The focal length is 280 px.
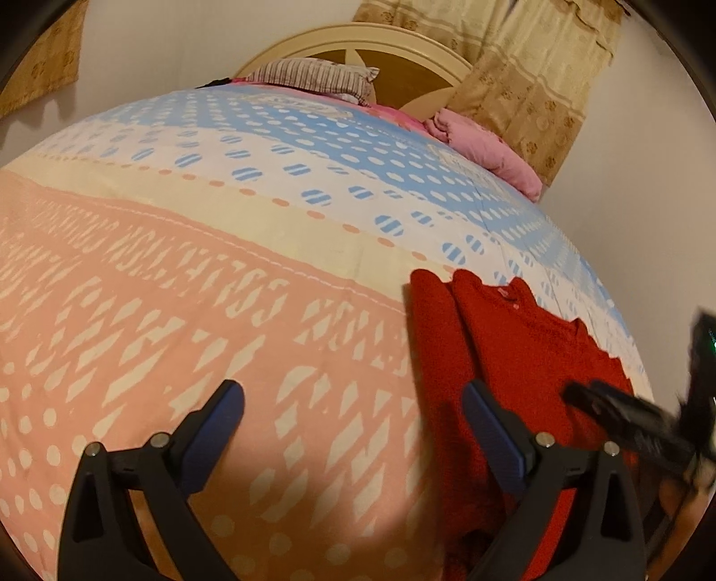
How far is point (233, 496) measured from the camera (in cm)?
8.2

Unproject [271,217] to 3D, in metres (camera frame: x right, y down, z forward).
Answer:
(-0.061, -0.070, 0.202)

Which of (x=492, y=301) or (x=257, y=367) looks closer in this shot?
(x=257, y=367)

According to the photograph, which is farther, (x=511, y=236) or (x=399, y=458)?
(x=511, y=236)

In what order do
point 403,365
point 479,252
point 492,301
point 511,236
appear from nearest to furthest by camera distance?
point 403,365, point 492,301, point 479,252, point 511,236

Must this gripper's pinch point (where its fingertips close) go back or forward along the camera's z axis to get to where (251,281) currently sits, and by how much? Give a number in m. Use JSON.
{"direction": "forward", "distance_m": 0.025}

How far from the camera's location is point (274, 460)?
0.322 ft

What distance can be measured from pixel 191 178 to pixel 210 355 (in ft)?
0.603

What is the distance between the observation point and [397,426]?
0.414 feet

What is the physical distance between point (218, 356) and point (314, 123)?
0.563 metres

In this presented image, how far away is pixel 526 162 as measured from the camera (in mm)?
1255

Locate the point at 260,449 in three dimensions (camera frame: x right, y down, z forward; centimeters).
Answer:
(-3.7, 5.9, 9.9)

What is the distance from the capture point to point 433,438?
12.8 cm

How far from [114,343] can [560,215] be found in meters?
2.266

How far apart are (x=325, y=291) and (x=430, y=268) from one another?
0.107 m

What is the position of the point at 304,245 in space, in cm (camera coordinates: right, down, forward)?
(-3.2, -4.4, 19.4)

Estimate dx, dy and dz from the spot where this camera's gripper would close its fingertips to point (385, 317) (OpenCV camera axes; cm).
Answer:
(2.3, -2.7, 4.5)

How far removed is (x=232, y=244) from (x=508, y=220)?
540 mm

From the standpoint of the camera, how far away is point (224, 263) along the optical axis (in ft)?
0.515

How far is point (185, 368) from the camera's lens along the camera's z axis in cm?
10.9

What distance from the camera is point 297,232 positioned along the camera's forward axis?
0.659 ft

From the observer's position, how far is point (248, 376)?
0.119 metres

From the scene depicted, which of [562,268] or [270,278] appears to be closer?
[270,278]

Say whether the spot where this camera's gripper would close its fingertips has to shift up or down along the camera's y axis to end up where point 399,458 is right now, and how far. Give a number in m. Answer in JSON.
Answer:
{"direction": "down", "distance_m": 0.037}

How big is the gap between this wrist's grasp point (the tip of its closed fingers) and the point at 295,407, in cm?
3.0

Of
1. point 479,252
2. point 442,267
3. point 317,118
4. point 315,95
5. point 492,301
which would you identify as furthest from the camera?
point 315,95

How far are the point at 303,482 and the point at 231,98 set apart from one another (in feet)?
2.830
